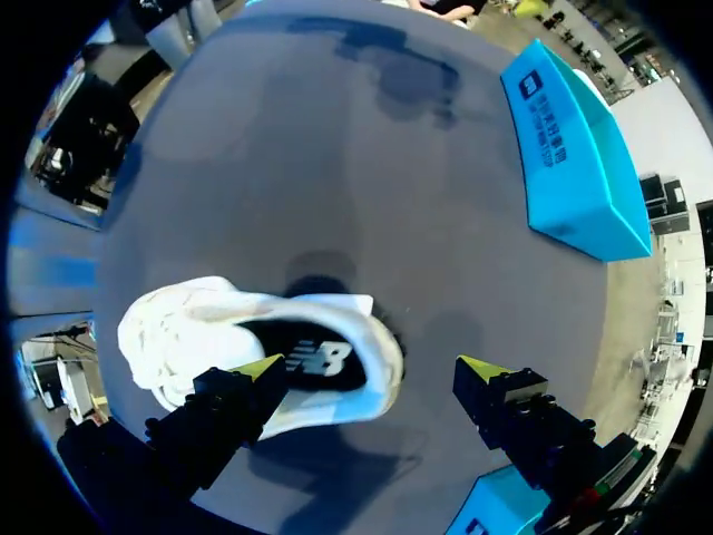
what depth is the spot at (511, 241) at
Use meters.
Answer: 0.27 meters.
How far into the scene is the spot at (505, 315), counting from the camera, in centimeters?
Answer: 26 centimeters.
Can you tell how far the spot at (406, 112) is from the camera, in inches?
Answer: 10 inches.
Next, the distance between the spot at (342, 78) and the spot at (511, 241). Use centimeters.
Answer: 32 centimeters.
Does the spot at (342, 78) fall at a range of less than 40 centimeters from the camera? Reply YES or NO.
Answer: YES.
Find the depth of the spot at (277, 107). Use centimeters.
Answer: 22 centimeters.
